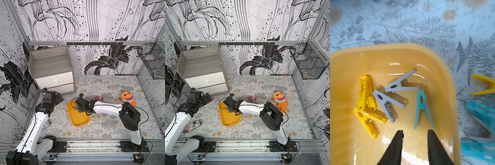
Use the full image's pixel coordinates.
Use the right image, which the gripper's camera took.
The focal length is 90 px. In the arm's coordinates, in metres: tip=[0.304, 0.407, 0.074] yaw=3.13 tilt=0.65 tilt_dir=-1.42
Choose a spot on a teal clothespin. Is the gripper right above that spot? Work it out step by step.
Teal clothespin: pixel (422, 105)
Spot straight below the gripper: (419, 123)
Offset right in the image ≈ 0.006 m
Offset up in the image ≈ 0.026 m
Image right, in the arm's axes = (cos(yaw), sin(yaw)) = (cos(3.13), sin(3.13)) = (-1.000, 0.012)
Image up, in the arm's axes = (-sin(yaw), cos(yaw)) = (-0.012, -1.000)
Move = offset right × image right + offset up × image up = 0.006 × (-1.000, 0.012) + 0.026 × (-0.012, -1.000) = (-0.006, -0.026) m
New position = tip + move = (0.304, 0.407) + (-0.006, -0.026) = (0.298, 0.381) m
Distance to move = √((-0.006)² + (-0.026)²) = 0.027 m
Lined up (within 0.02 m)? 0.027 ≥ 0.02, so no
